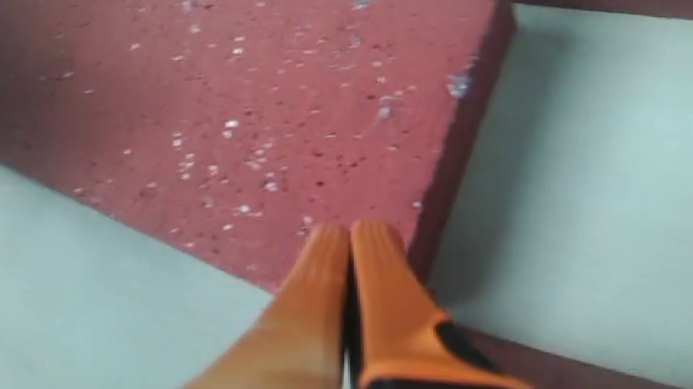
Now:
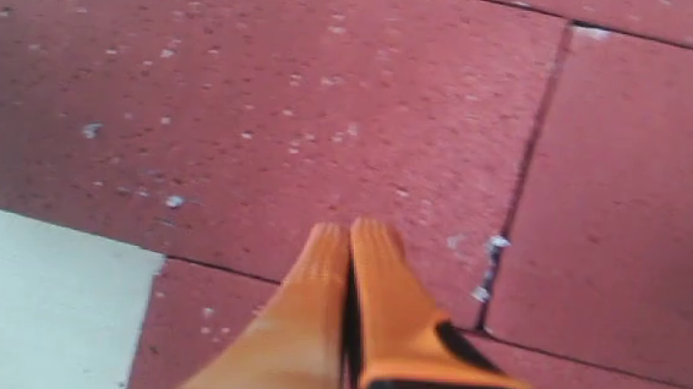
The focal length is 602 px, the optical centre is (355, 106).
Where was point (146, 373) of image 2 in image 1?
out of view
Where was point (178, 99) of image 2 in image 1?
out of view
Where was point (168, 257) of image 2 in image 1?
out of view
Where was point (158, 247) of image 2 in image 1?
out of view
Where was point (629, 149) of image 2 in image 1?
out of view
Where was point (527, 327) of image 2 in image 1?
out of view
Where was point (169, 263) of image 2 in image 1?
out of view
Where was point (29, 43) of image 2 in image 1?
out of view
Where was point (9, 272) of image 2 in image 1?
out of view
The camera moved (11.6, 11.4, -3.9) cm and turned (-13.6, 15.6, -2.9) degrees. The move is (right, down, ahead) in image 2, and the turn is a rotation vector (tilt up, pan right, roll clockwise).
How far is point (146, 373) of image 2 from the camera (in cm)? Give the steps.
Match in image 1: out of view, so can't triangulate
Depth ≈ 23.2 cm
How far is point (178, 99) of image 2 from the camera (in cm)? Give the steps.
Match in image 1: out of view, so can't triangulate
Depth ≈ 22.7 cm
